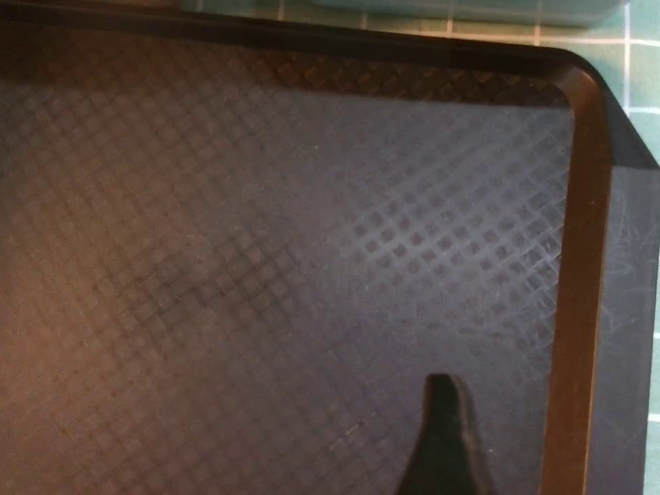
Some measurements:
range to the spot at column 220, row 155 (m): 0.343
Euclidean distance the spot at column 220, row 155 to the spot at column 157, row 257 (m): 0.064
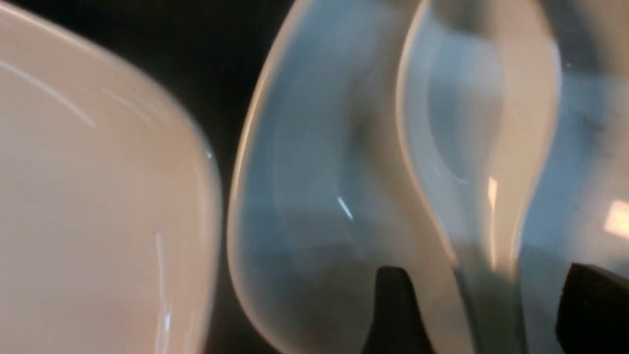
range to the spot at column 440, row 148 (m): 0.129
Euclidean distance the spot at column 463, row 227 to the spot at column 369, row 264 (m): 0.030
